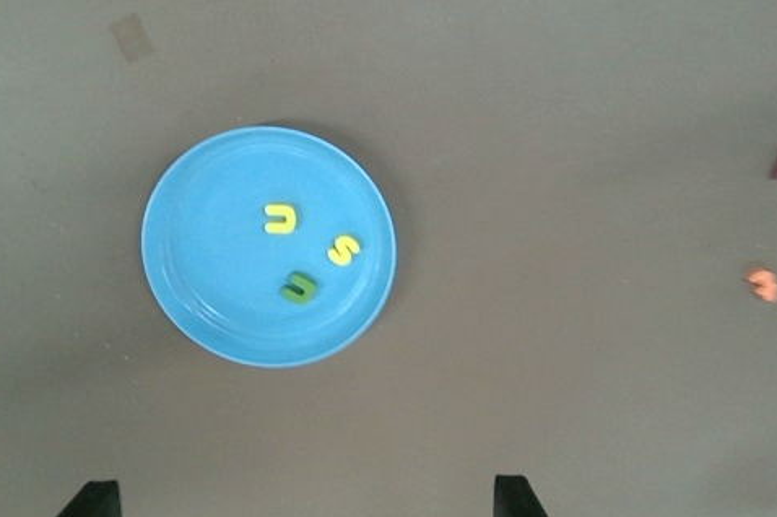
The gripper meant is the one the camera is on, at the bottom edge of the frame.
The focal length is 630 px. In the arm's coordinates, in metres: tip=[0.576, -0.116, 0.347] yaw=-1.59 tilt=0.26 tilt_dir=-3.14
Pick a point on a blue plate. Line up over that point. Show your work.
Blue plate: at (260, 296)
Going straight down, the gripper lands at: (334, 183)
Offset right in the picture ≈ -0.063 m
Offset up in the picture ≈ -0.095 m
Picture right, in the arm's axes = (cos(yaw), sin(yaw)) = (cos(-1.59), sin(-1.59)) = (-0.019, -1.000)
Picture up, in the arm's axes = (-sin(yaw), cos(yaw)) = (1.000, -0.019)
Move = offset right × picture right + offset up × picture up = -0.063 × (-0.019, -1.000) + (-0.095) × (1.000, -0.019) = (-0.094, 0.065) m
New position = tip + move = (0.576, -0.116) + (-0.094, 0.065) = (0.482, -0.051) m
Distance to move = √((-0.094)² + 0.065²) = 0.114 m
Lined up before the move (within 0.02 m)? 0.114 ≥ 0.02, so no
